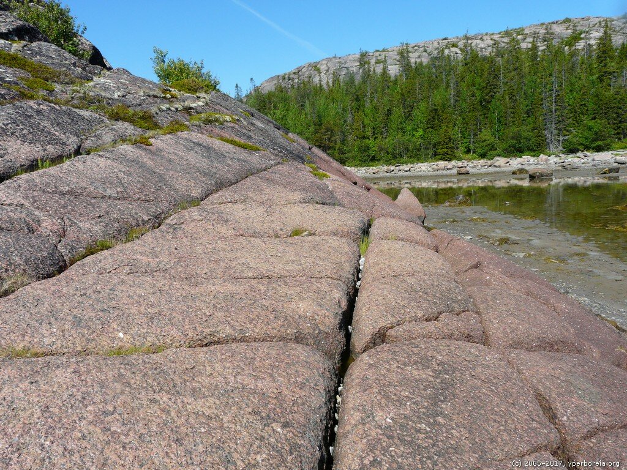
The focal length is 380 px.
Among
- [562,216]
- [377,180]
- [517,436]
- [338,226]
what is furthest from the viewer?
[377,180]

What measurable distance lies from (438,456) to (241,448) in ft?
5.82

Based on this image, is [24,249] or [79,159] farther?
[79,159]

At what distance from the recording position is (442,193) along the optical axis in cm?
4297

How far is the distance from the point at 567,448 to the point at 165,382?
4153 mm

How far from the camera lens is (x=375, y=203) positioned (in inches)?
441

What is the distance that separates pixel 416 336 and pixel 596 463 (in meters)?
2.15

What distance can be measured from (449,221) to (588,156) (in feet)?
209

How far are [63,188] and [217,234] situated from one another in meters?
3.21

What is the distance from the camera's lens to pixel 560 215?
24.4m

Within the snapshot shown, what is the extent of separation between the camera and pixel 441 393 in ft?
13.4

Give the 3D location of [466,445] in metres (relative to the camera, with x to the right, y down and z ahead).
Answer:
(1.45, 2.00, 3.55)

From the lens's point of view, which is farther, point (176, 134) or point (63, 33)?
point (63, 33)

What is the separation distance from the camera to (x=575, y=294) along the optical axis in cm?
1195

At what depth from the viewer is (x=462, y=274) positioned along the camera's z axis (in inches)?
309

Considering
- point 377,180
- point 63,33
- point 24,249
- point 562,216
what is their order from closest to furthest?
point 24,249, point 562,216, point 63,33, point 377,180

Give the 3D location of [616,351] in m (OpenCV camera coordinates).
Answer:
(4.78, 1.84, 5.92)

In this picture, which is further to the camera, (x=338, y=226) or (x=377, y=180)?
(x=377, y=180)

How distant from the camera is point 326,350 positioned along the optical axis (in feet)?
16.2

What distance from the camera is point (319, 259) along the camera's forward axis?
6.68 meters

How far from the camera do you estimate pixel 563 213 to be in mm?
24953

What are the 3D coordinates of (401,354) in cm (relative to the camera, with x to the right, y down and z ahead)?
(110, 149, 471)

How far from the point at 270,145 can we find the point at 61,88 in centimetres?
727
